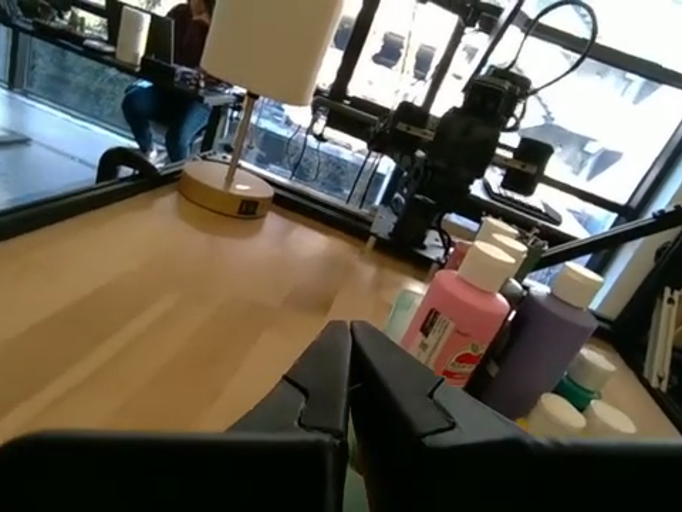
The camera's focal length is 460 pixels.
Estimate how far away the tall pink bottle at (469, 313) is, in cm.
27.4
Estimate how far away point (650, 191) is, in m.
3.239
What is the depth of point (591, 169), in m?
3.321
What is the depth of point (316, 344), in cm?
9.2
